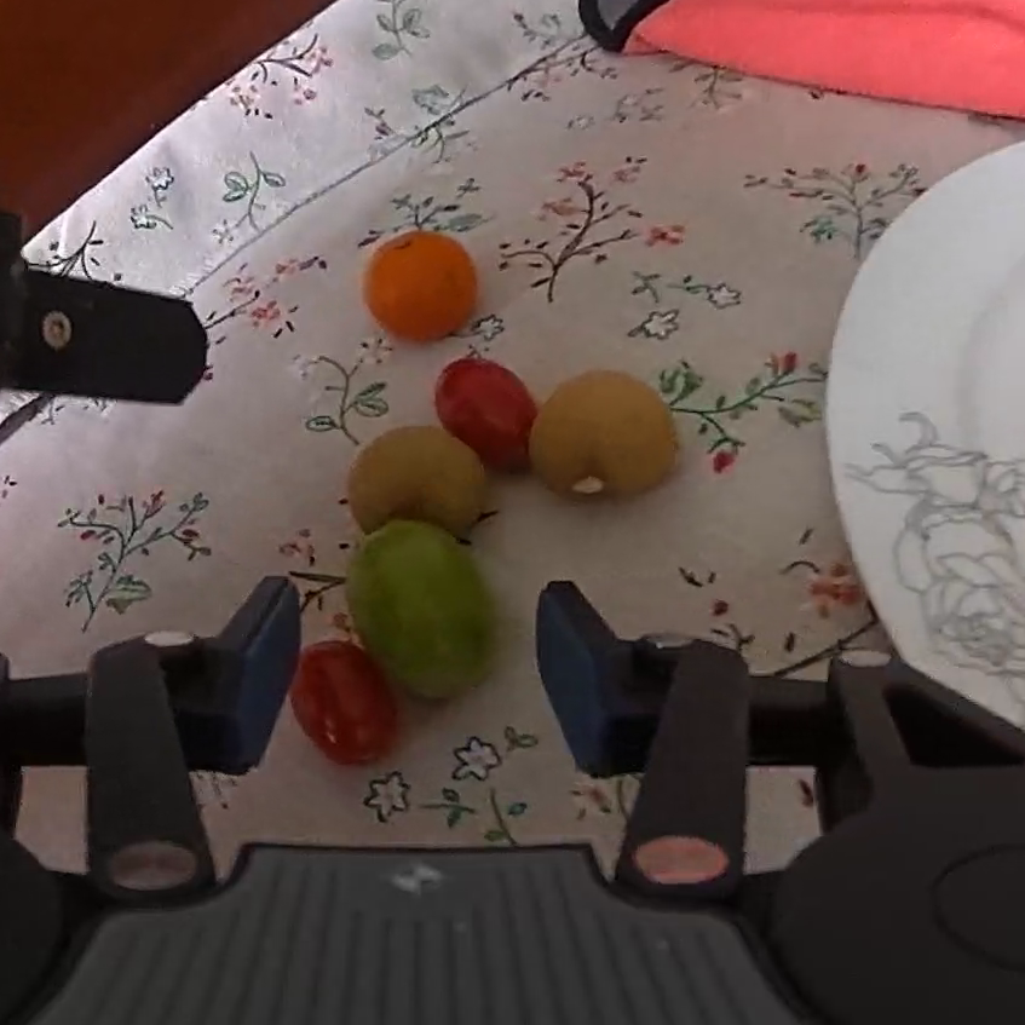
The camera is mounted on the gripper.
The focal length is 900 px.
**I need the width of the green fruit seen at (415, 592). Report lengths in meters.**
0.026 metres

**Depth reading at the green fruit seen at (415, 592)? Report lengths in meters.**
0.165 metres

